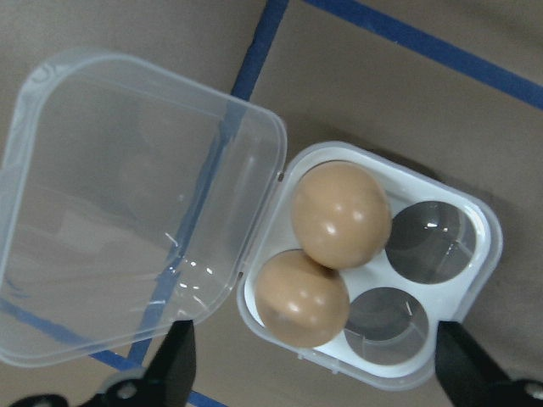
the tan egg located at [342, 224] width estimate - 0.04 m
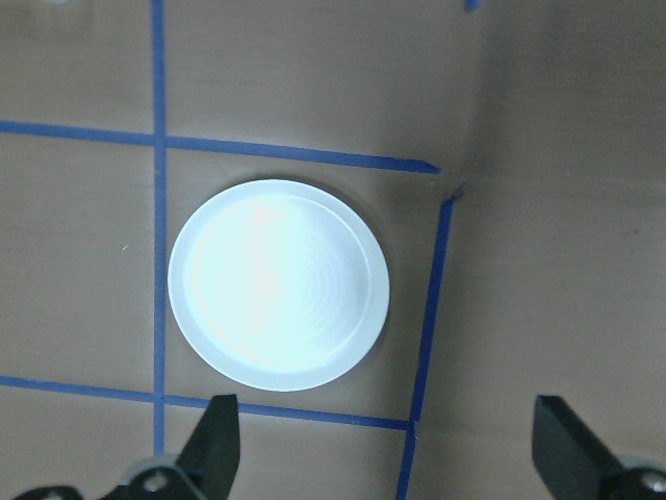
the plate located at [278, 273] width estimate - 0.19 m
